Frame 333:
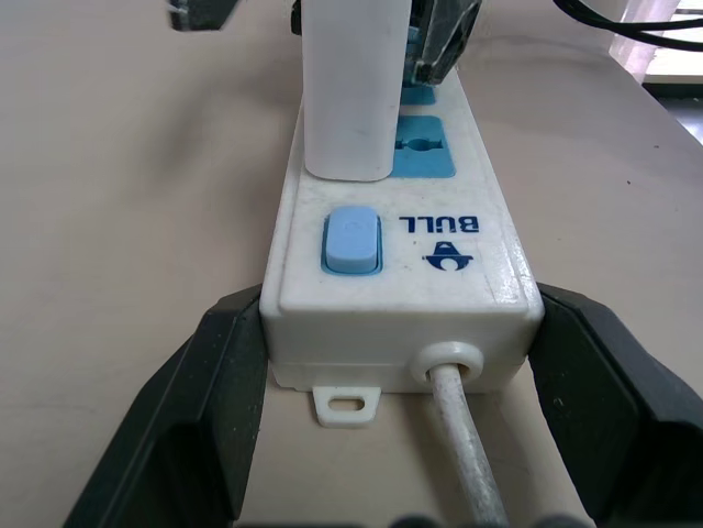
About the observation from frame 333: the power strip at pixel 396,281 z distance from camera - 8.9 cm
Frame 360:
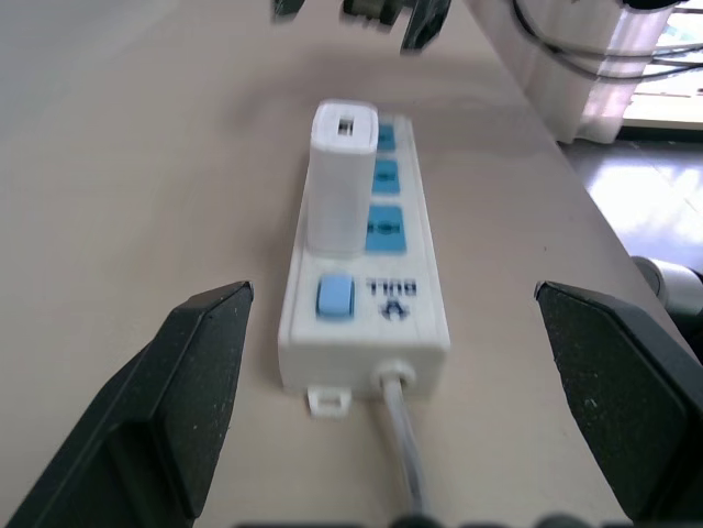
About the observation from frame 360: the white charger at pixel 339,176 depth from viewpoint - 14.0 cm
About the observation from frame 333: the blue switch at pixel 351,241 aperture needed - 1.2 cm
